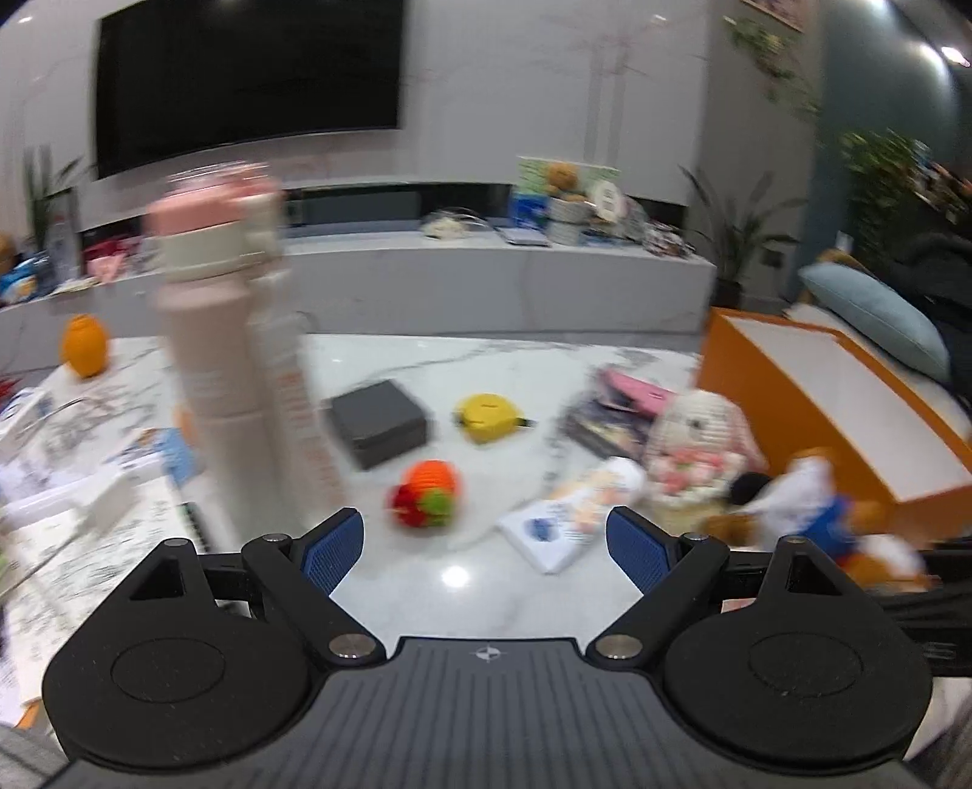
Suppose an object were set at the exact midpoint of the knitted orange fruit at (426, 486) and the knitted rabbit. Would it show up left of the knitted orange fruit at (426, 486) in the image?
[a] no
[b] yes
Answer: a
Which of the tall pink bottle at (231, 377) or the yellow tape measure would a right-to-left scan of the image pass over first?
[a] the tall pink bottle
[b] the yellow tape measure
Answer: b
If the knitted rabbit is to end up where the tall pink bottle at (231, 377) is now, must it go left or right in the camera view?
[a] left
[b] right
Answer: a
Someone ordered these by distance from the lens, farthest first: the tall pink bottle at (231, 377), then the yellow tape measure. Is that wrong or correct?
[a] correct
[b] wrong
Answer: b
If the image were flipped top to bottom before planning, on which side, right or left, would the open orange box at (723, 365) appear?
[a] right
[b] left
Answer: a
